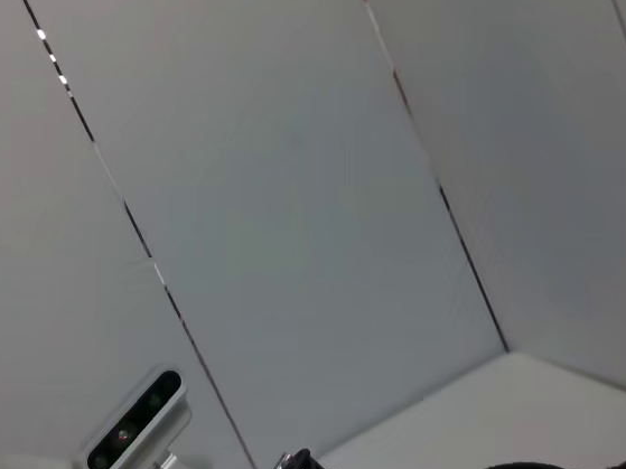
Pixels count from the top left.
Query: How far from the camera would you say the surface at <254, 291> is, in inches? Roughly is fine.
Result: 35 in
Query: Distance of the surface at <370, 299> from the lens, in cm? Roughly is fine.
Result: 92 cm
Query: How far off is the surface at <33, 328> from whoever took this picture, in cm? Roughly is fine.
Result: 81 cm
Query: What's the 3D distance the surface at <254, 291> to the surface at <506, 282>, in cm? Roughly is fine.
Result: 33 cm
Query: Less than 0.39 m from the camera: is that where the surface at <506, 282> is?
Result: no
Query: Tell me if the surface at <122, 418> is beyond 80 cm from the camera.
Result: no
